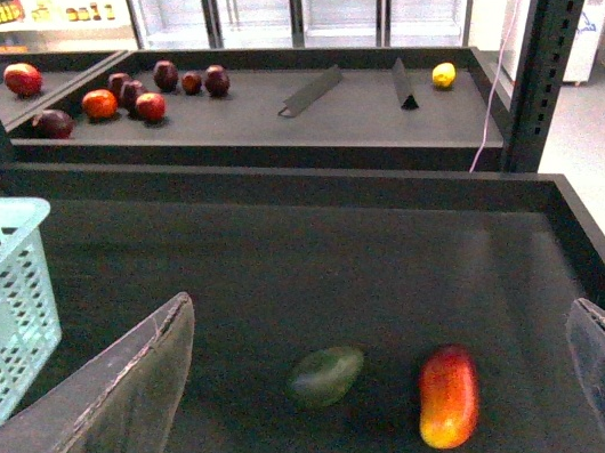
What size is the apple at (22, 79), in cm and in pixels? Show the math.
True size ≈ 10.9 cm
Opposite edges: (22, 63), (22, 97)
Size in the image = 97 − 63 = 34 px
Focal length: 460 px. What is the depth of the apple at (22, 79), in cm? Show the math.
Depth = focal length × true size ÷ size in the image = 460 × 10.9 ÷ 34 = 147.5 cm
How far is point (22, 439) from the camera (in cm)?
6.1
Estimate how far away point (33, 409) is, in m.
0.065
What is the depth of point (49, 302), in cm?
53.6
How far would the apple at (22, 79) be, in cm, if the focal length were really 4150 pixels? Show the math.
Depth = focal length × true size ÷ size in the image = 4150 × 10.9 ÷ 34 = 1330.4 cm
